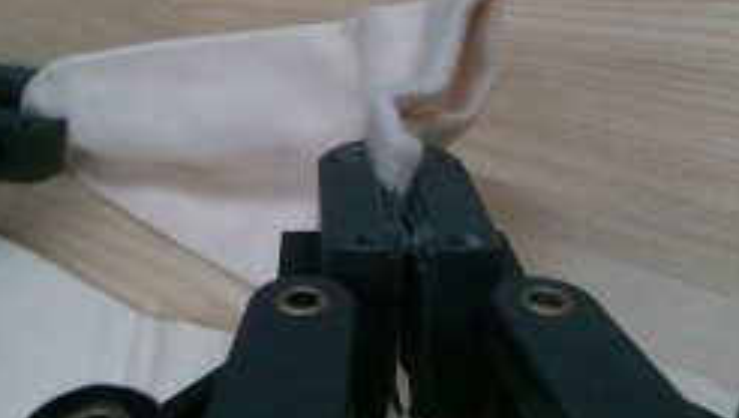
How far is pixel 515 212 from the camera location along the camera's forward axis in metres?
0.17

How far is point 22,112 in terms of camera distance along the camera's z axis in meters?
0.20

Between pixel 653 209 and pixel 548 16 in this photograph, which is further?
pixel 548 16

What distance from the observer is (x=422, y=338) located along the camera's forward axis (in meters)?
0.08

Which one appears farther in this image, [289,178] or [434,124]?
[289,178]

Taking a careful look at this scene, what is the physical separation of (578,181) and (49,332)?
0.15 m

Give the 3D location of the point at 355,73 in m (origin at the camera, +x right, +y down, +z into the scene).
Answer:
(-0.003, -0.029, 0.140)

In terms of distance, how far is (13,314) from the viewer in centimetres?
19.7

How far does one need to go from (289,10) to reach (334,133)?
10.2 centimetres

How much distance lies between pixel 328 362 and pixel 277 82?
0.11m

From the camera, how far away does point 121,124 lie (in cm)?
18.2

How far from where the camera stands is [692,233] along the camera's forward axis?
0.15 metres

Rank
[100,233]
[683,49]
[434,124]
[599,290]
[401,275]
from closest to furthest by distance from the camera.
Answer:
[401,275]
[434,124]
[599,290]
[683,49]
[100,233]

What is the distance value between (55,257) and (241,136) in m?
0.09

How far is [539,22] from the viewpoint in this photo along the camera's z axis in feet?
0.64

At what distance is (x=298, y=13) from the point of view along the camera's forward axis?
8.96 inches

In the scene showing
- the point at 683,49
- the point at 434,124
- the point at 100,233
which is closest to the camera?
the point at 434,124

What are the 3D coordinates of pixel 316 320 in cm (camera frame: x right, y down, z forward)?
(-0.5, 1.1, 6.7)

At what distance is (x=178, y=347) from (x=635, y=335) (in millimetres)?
111

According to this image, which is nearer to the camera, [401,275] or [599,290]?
[401,275]

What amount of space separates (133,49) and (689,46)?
0.15 metres

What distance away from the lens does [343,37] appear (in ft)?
0.46

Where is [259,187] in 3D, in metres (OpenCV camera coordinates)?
(-0.030, -0.006, 0.180)
